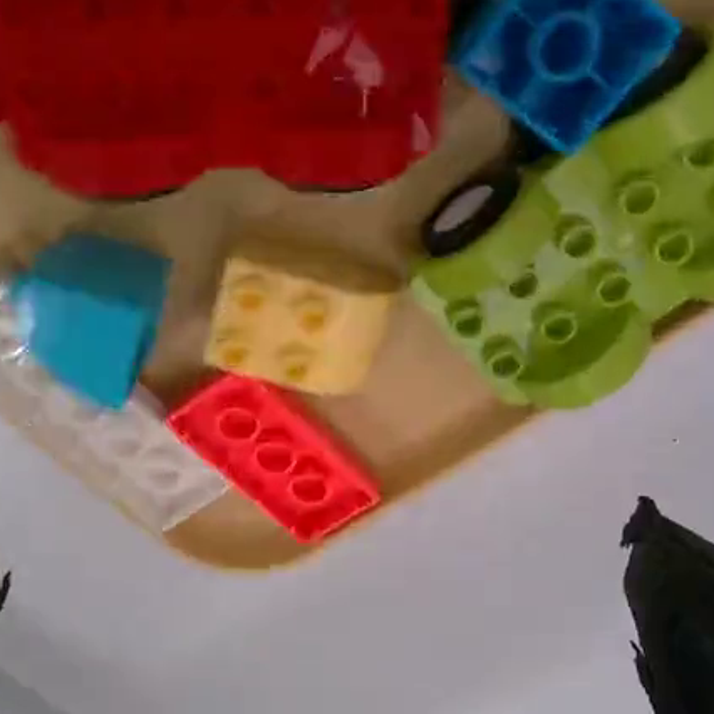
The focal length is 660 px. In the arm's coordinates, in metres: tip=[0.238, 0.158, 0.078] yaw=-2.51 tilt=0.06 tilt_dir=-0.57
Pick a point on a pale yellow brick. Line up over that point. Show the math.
Pale yellow brick: pixel (295, 325)
Where the gripper would land: (320, 322)
Error right in the picture ≈ -0.007 m
Error up in the picture ≈ -0.001 m
Picture right, in the arm's axes = (cos(yaw), sin(yaw)) = (cos(-2.51), sin(-2.51)) = (-0.807, -0.590)
Picture up, in the arm's axes = (-sin(yaw), cos(yaw)) = (0.590, -0.807)
Move = error right × picture right + error up × picture up = -0.007 × (-0.807, -0.590) + (-0.001) × (0.590, -0.807) = (0.005, 0.005) m
Target = tip + move = (0.238, 0.158) + (0.005, 0.005) = (0.243, 0.163) m
Distance to move = √(0.005² + 0.005²) = 0.007 m
Lined up to begin with (within 0.02 m)? 0.007 < 0.02, so yes
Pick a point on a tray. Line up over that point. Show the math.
Tray: pixel (423, 411)
Where the gripper would land: (320, 322)
Error right in the picture ≈ 0.033 m
Error up in the picture ≈ -0.041 m
Picture right, in the arm's axes = (cos(yaw), sin(yaw)) = (cos(-2.51), sin(-2.51)) = (-0.807, -0.590)
Picture up, in the arm's axes = (-sin(yaw), cos(yaw)) = (0.590, -0.807)
Move = error right × picture right + error up × picture up = 0.033 × (-0.807, -0.590) + (-0.041) × (0.590, -0.807) = (-0.051, 0.014) m
Target = tip + move = (0.238, 0.158) + (-0.051, 0.014) = (0.187, 0.172) m
Distance to move = √((-0.051)² + 0.014²) = 0.053 m
Lined up to begin with (within 0.02 m)? 0.053 ≥ 0.02, so no
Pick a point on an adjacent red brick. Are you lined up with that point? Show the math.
Adjacent red brick: pixel (272, 456)
Where the gripper would land: (320, 322)
Error right in the picture ≈ -0.015 m
Error up in the picture ≈ -0.050 m
Picture right, in the arm's axes = (cos(yaw), sin(yaw)) = (cos(-2.51), sin(-2.51)) = (-0.807, -0.590)
Picture up, in the arm's axes = (-sin(yaw), cos(yaw)) = (0.590, -0.807)
Move = error right × picture right + error up × picture up = -0.015 × (-0.807, -0.590) + (-0.050) × (0.590, -0.807) = (-0.017, 0.049) m
Target = tip + move = (0.238, 0.158) + (-0.017, 0.049) = (0.221, 0.207) m
Distance to move = √((-0.017)² + 0.049²) = 0.052 m
Lined up (within 0.02 m)? 0.052 ≥ 0.02, so no
